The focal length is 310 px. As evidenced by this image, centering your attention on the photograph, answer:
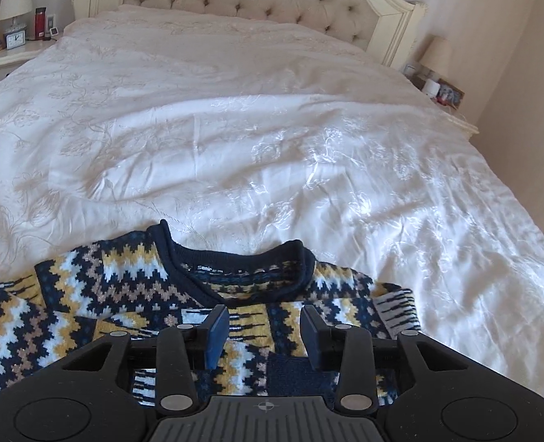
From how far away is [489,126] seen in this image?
5.615 feet

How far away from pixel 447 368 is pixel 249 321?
237 millimetres

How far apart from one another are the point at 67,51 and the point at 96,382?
39.91 inches

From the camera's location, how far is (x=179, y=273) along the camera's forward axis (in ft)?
1.01

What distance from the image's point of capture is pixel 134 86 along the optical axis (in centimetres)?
60.3

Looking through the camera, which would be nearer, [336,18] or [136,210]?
[136,210]

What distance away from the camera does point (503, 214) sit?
652 millimetres

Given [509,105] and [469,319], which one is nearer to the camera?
[469,319]

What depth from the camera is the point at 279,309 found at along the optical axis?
0.30 m

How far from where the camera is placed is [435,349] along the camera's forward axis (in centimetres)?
7.8

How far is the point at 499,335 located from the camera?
0.34m

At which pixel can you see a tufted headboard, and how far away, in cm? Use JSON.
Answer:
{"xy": [252, 3], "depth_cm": 115.5}

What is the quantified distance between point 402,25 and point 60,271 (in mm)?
1853

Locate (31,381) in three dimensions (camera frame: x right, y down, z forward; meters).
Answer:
(-0.063, 0.040, 0.052)

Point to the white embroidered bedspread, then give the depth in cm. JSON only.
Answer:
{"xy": [268, 133], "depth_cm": 56.0}

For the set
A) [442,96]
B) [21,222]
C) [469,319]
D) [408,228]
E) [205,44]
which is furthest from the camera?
[442,96]

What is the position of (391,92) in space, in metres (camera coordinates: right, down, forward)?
(0.457, -0.503, 1.039)

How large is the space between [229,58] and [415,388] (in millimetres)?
991

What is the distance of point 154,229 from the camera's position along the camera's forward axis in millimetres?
312
